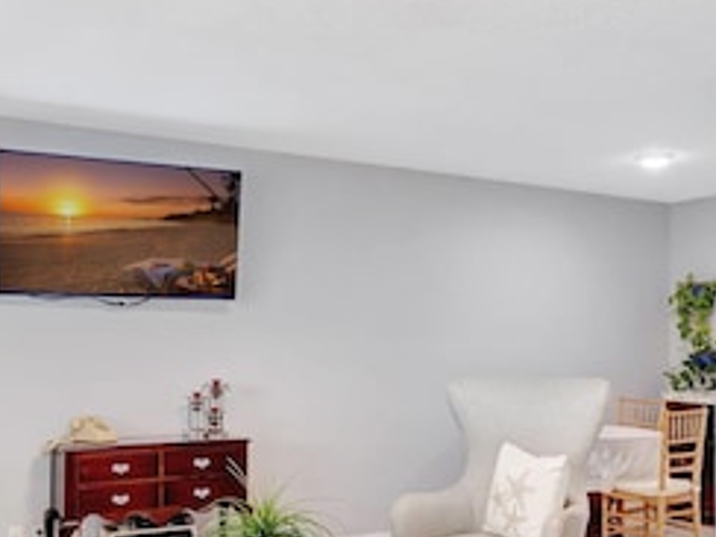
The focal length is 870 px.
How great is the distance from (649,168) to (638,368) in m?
1.77

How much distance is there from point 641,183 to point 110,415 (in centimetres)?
362

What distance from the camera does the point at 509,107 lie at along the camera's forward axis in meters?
4.03

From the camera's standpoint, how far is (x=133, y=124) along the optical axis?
14.3 ft

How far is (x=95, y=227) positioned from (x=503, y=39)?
221 cm

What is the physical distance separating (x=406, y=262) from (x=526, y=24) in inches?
100

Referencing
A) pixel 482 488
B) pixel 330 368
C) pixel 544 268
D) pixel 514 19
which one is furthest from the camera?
pixel 544 268

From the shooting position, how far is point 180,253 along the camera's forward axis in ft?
15.0

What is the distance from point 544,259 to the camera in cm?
599

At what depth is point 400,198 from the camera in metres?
5.43

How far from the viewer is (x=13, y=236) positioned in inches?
163

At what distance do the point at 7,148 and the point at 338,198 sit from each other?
6.02 feet

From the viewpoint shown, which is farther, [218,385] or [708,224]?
[708,224]

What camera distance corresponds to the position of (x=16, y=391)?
13.7 feet

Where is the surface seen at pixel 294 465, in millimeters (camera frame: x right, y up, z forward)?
(-361, -1132, 4896)

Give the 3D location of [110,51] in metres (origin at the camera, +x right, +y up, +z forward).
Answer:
(-0.91, 0.78, 3.31)

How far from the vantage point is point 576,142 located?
4.67 meters

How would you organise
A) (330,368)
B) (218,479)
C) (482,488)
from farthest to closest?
1. (330,368)
2. (218,479)
3. (482,488)

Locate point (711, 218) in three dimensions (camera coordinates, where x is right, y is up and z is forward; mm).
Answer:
(2516, 331, 6325)

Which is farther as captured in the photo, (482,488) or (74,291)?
(74,291)

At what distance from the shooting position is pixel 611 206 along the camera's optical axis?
20.8 feet

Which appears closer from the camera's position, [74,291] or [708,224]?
[74,291]

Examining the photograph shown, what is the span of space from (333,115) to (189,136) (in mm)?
849
